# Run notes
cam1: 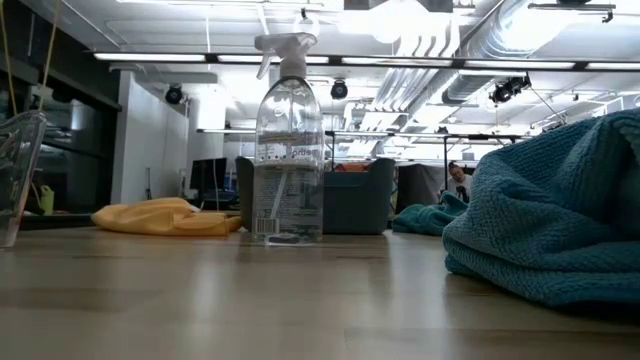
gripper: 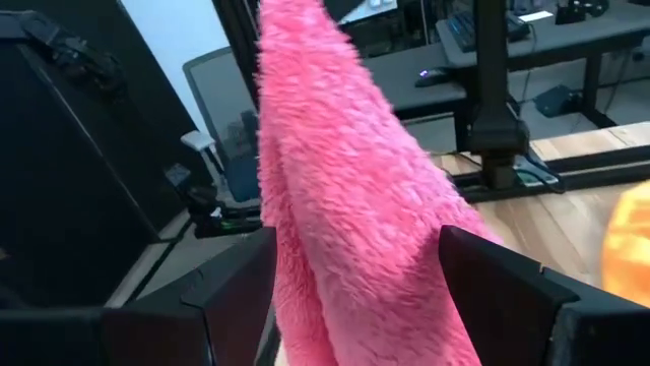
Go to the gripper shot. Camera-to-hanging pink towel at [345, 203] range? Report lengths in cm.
10.6 centimetres.
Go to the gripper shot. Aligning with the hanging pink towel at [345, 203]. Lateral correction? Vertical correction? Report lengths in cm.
0.5 centimetres to the left, then 1.3 centimetres up.
